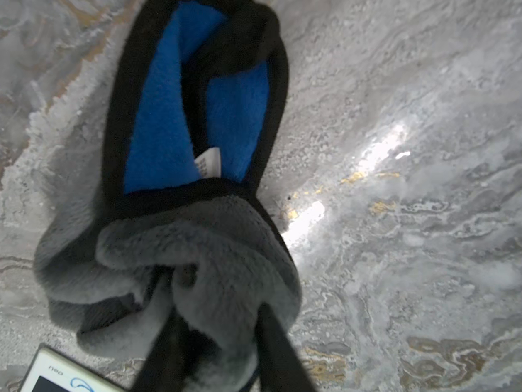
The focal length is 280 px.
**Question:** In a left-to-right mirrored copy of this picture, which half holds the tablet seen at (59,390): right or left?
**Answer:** right

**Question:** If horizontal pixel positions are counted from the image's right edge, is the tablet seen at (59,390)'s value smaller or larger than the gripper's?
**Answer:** larger

